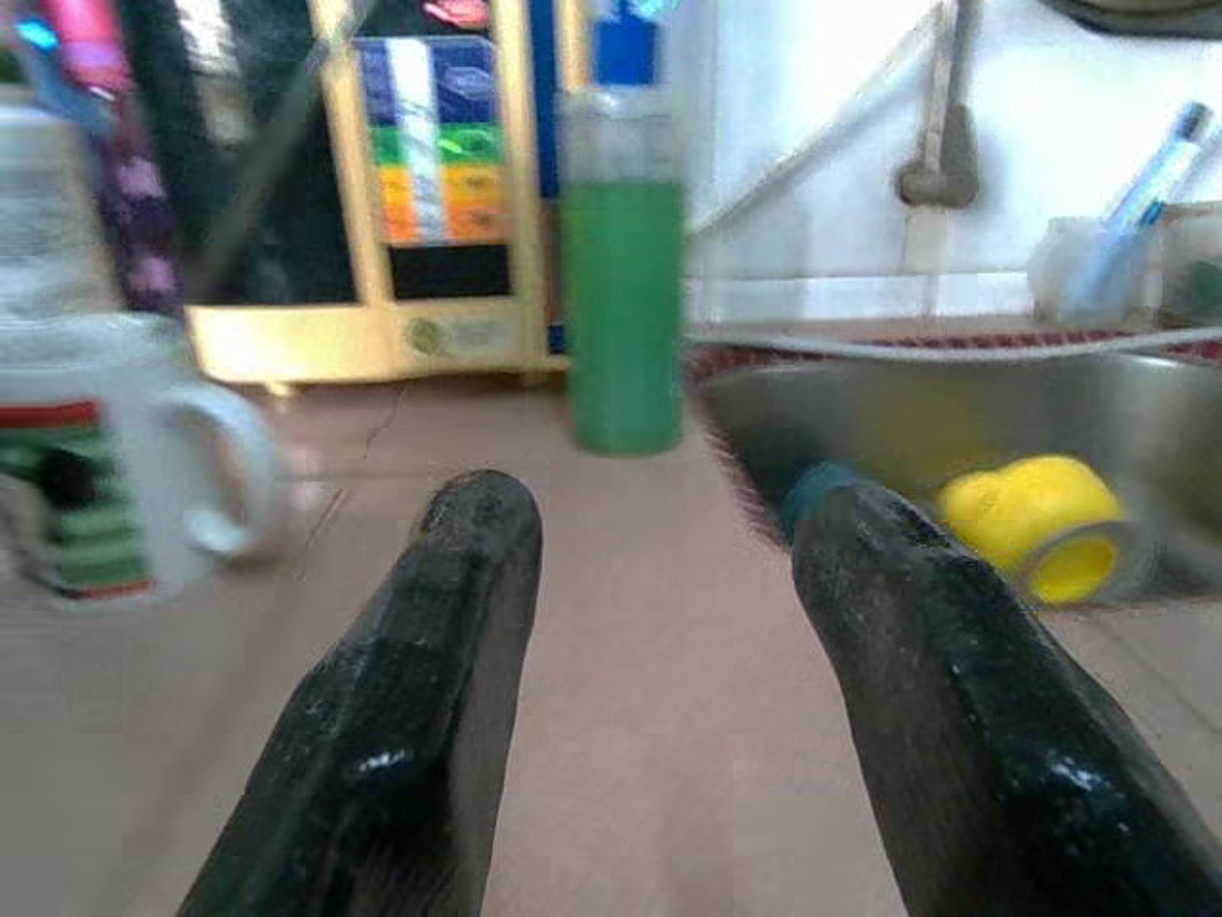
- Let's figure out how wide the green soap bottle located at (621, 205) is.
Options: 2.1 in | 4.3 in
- 2.1 in
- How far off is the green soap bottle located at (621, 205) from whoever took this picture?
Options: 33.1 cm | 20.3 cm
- 33.1 cm
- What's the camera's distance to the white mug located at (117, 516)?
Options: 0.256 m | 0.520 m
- 0.256 m
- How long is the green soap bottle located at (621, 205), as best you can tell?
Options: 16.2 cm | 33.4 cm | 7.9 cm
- 16.2 cm
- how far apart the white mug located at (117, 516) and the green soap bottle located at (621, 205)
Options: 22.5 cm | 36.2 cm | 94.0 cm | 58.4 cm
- 22.5 cm
